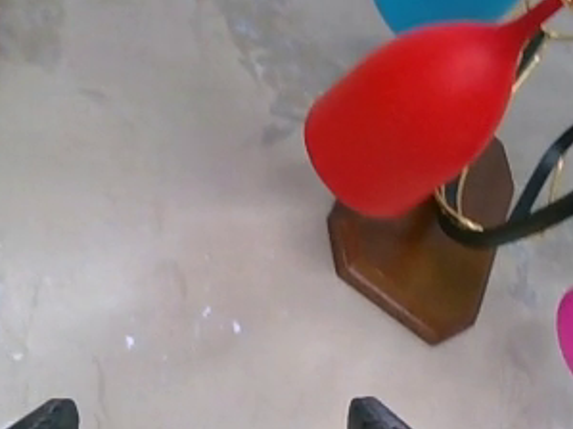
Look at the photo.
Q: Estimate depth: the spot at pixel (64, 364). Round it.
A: 39cm
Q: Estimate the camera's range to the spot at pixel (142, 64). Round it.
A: 51cm
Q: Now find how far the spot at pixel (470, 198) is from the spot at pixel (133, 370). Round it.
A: 32cm
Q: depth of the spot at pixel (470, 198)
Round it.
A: 60cm
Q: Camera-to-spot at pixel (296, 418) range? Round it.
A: 46cm
